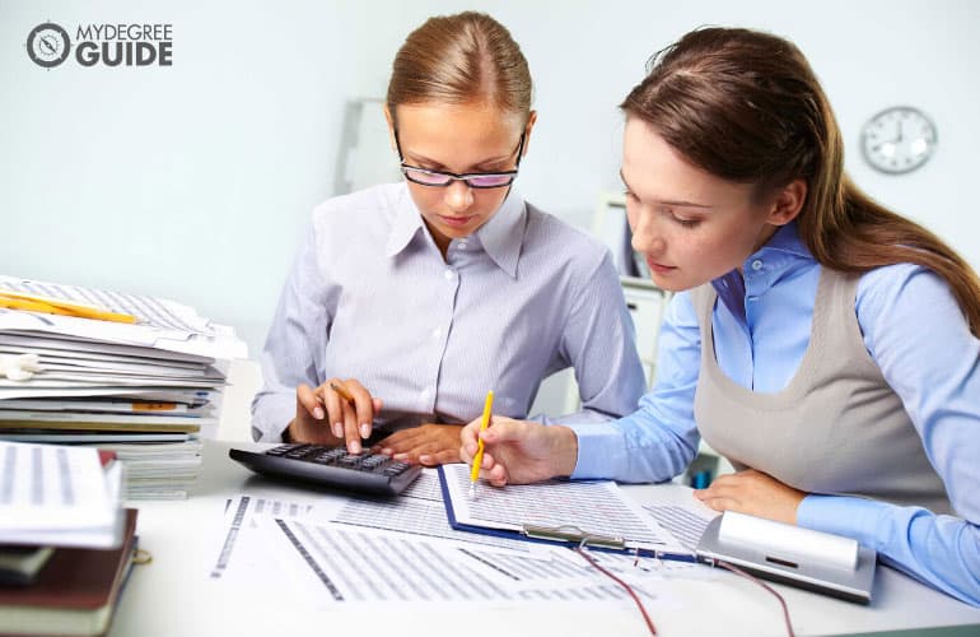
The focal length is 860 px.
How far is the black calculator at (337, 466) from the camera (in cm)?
101.6
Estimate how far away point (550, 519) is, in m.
0.95
